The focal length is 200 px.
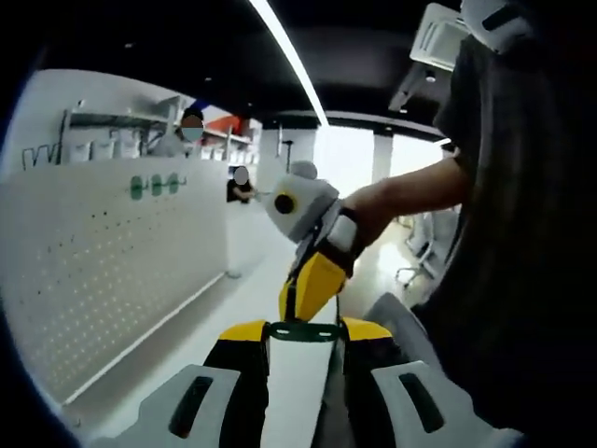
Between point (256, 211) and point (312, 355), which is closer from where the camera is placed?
point (312, 355)

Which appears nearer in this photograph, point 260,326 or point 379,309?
point 260,326

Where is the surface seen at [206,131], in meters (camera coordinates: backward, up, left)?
(-2.920, 1.713, 1.681)

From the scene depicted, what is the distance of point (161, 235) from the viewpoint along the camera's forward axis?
35.3 cm

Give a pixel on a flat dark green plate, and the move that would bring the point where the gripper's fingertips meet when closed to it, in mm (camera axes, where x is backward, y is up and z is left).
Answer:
[303,332], offset (24, -8, -4)

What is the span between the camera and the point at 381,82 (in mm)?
2604

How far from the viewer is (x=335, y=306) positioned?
507mm

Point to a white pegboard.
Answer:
(102, 271)

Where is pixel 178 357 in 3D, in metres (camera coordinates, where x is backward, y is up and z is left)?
(-0.274, -0.255, 0.244)

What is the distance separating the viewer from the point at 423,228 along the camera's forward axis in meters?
1.810

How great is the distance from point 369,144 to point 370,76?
97.75 inches

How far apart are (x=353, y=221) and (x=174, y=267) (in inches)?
16.87

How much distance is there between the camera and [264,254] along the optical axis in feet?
2.706

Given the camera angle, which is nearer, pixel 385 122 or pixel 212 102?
pixel 212 102

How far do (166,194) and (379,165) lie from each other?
542.5 centimetres

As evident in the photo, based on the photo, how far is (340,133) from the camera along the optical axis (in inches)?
193.69

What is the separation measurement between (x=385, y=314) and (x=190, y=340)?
0.393 metres

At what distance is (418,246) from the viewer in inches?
70.75

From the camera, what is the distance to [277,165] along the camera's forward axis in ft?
16.561
